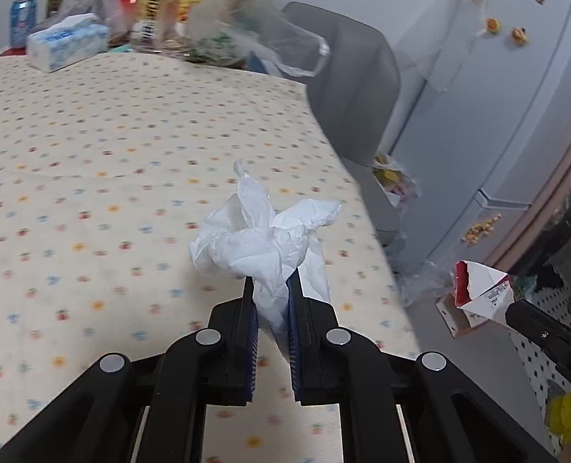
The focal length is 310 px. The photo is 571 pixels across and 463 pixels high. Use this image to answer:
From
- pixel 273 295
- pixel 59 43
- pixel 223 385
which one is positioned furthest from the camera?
pixel 59 43

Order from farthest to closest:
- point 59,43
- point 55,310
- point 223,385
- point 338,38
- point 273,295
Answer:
point 338,38 > point 59,43 > point 55,310 > point 273,295 > point 223,385

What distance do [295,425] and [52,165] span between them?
29.5 centimetres

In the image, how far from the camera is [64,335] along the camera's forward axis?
0.147 meters

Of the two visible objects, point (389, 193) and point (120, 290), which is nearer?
point (120, 290)

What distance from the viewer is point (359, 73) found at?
3.000 feet

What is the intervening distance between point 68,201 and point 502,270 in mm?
1623

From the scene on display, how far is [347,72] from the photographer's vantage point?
0.913 meters

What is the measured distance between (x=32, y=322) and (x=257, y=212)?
16.2 centimetres

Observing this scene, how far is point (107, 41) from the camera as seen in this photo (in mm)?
424

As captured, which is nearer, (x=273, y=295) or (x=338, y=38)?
(x=273, y=295)

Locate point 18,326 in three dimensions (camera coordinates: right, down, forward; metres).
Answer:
(-0.164, 0.066, 0.135)

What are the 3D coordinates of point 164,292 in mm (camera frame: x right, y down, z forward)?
(-80, 43, 195)

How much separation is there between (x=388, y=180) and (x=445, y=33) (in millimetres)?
671

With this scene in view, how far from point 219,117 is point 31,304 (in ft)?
1.050

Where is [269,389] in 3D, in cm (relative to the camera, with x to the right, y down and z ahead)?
(-0.9, 9.8, 17.3)

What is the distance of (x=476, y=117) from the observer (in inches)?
35.15

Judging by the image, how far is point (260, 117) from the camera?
414 mm

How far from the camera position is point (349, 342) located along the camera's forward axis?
0.078 meters

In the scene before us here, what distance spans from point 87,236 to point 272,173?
0.197 meters

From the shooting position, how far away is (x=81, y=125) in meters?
0.283

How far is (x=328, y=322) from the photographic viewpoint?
9.0cm
